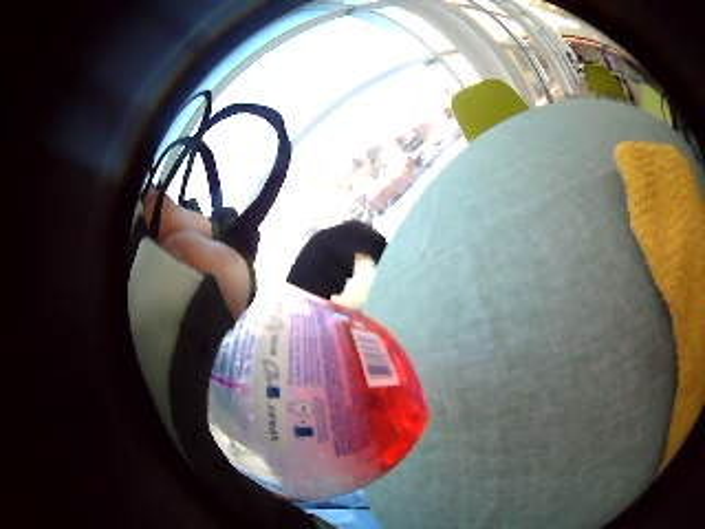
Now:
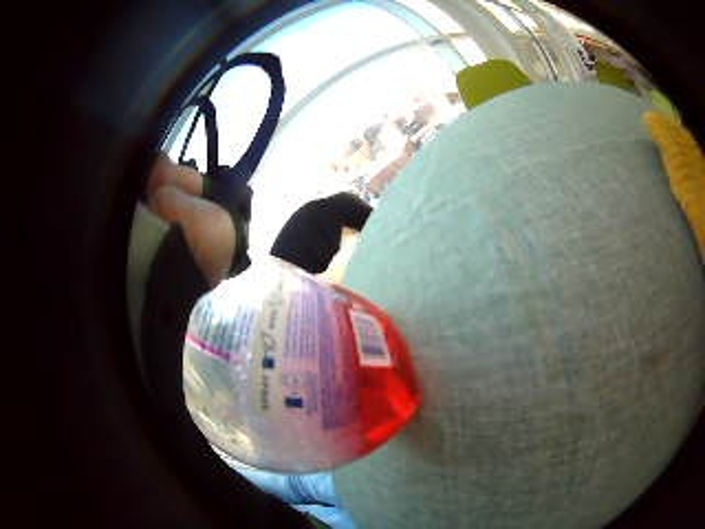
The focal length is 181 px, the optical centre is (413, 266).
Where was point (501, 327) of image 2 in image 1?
[477, 340]
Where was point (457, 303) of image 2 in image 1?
[450, 324]
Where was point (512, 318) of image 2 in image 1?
[484, 334]
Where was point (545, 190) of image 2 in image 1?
[513, 242]
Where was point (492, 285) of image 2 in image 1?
[472, 312]
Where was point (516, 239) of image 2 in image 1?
[489, 280]
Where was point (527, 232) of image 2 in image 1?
[497, 276]
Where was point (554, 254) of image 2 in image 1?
[513, 292]
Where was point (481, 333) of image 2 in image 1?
[465, 344]
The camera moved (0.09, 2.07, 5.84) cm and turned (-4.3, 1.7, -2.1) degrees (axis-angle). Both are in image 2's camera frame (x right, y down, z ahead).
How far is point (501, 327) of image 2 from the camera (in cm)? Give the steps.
Match in image 1: (477, 340)
Lens distortion: too large to triangulate
Estimated depth ≈ 8.6 cm
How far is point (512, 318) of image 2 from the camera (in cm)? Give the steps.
Match in image 1: (484, 334)
Lens distortion: too large to triangulate
Estimated depth ≈ 8.3 cm
